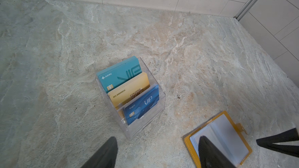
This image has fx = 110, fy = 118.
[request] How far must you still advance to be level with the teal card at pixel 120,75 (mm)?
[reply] 144 millimetres.
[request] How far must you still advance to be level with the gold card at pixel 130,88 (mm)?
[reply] 134 millimetres.
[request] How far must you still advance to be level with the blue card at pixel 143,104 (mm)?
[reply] 128 millimetres.
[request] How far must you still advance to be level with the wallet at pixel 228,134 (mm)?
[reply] 137 millimetres.
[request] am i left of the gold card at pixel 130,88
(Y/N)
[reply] N.
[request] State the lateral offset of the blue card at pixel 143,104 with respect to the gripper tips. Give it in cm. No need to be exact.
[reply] 3 centimetres to the left.
